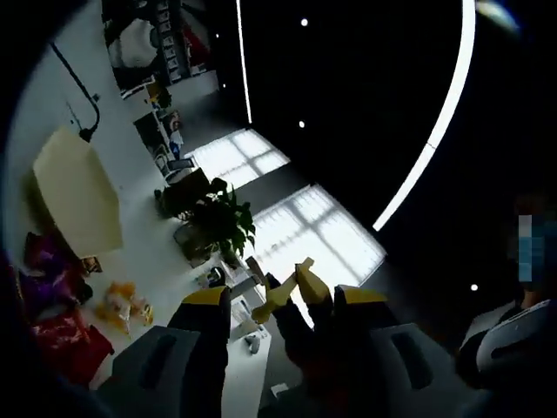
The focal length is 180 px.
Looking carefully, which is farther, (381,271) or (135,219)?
(381,271)

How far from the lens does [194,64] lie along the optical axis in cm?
299.7

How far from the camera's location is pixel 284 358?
1.63m

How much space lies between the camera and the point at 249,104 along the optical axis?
10.627 ft

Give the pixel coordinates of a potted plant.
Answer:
[222,225]

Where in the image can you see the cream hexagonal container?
[74,190]

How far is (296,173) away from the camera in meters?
3.13

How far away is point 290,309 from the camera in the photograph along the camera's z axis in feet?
0.64

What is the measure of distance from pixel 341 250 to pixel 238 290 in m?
1.83

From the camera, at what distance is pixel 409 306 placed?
186.9 centimetres

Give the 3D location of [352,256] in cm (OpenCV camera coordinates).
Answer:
(96.6, 68.9, 235.7)

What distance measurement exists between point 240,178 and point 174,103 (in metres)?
2.81

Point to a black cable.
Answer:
[77, 78]

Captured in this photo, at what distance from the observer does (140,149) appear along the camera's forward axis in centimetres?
62.0

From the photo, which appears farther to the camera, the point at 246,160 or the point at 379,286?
the point at 246,160

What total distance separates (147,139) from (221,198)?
2.90m

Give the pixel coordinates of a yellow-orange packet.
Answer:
[122,302]

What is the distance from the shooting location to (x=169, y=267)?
415 millimetres

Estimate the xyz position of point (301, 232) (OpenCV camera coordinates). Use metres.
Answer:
(0.252, 0.365, 2.547)

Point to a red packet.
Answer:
(63,338)

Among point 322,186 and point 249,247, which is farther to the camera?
point 322,186

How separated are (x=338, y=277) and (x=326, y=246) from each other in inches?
18.09
